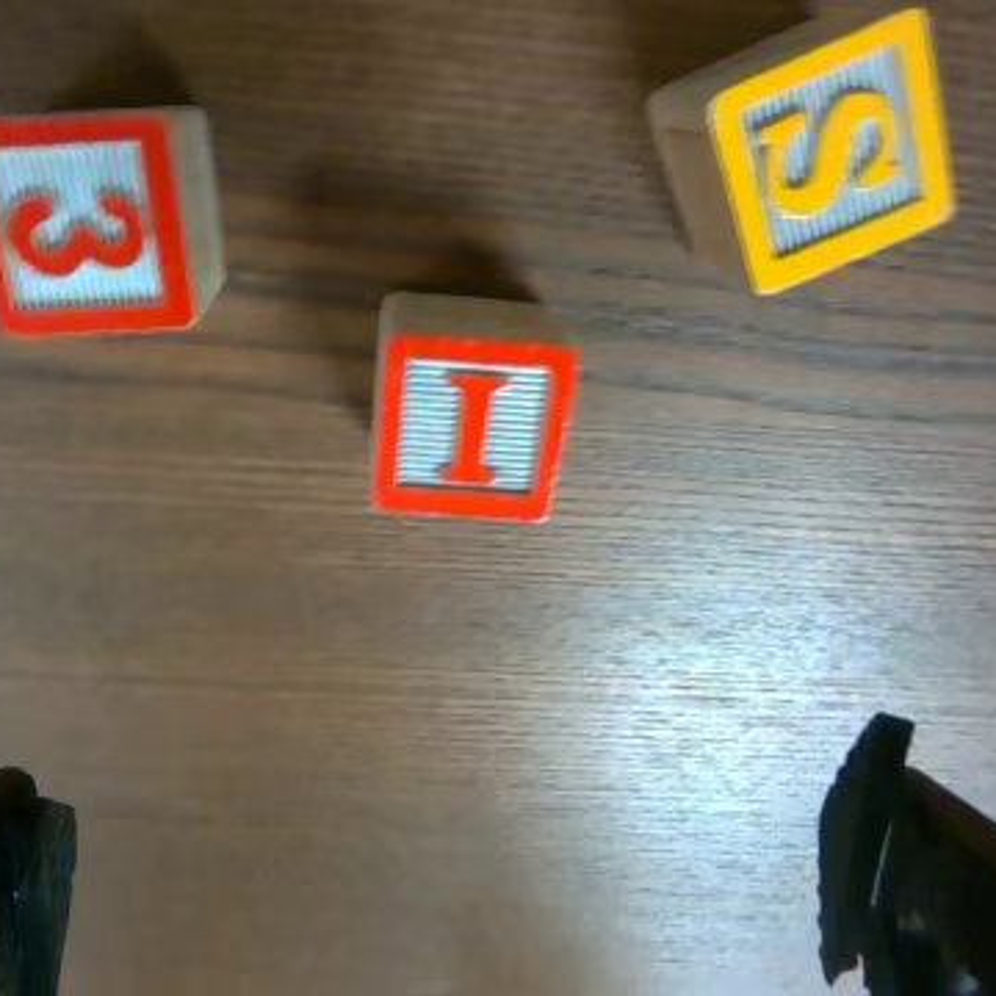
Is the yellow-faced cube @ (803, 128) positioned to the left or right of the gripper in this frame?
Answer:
Right.
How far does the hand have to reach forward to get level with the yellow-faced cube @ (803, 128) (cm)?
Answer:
About 6 cm.
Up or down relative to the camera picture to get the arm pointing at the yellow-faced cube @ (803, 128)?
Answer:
Up.
